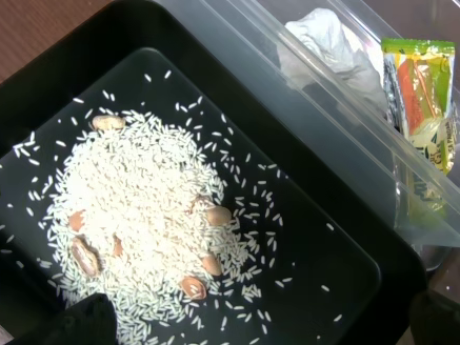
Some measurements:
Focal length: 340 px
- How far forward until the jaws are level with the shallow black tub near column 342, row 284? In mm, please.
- Only counting the approach direction, the shallow black tub near column 342, row 284 is forward of the fingertip plane by 119 mm.
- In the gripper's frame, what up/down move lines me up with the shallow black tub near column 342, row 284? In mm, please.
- The up/down move of the end effector in its own frame that lines it up with the shallow black tub near column 342, row 284 is 96 mm down.
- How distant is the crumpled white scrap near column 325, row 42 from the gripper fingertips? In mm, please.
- The distance separating the crumpled white scrap near column 325, row 42 from the fingertips is 197 mm.
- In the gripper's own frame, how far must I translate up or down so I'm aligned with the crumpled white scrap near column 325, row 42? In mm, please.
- The up/down move of the end effector in its own frame that lines it up with the crumpled white scrap near column 325, row 42 is 61 mm up.
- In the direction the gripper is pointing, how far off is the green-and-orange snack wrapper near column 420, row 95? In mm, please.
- Ignoring sideways offset, the green-and-orange snack wrapper near column 420, row 95 is ahead of the fingertips along the gripper's pointing direction by 181 mm.
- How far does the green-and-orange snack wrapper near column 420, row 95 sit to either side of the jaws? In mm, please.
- Centering the tool tip on the green-and-orange snack wrapper near column 420, row 95 calls for a sideways translation of 116 mm to the right.
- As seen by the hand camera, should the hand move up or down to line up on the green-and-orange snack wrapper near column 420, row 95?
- Going by the hand-eye camera, the hand must shift toward the green-and-orange snack wrapper near column 420, row 95 up.
